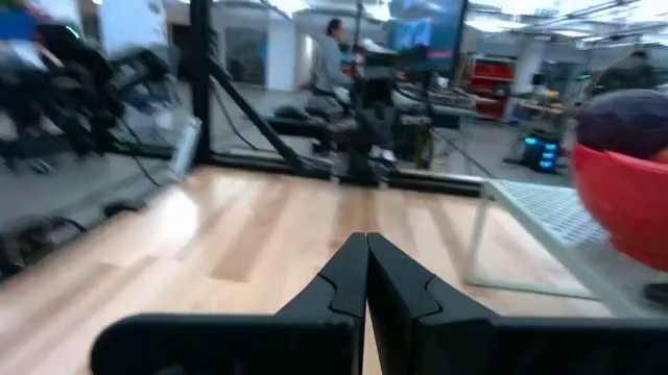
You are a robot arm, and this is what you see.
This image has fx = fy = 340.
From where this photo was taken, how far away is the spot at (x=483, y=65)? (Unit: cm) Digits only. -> 476
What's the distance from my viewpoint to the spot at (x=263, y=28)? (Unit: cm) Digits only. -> 439
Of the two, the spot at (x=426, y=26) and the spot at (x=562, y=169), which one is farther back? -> spot at (x=562, y=169)
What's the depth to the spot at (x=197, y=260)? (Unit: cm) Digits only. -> 42
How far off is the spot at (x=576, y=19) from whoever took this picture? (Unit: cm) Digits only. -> 429
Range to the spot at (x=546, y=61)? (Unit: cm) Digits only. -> 452
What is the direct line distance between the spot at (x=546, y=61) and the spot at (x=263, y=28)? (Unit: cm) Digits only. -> 378
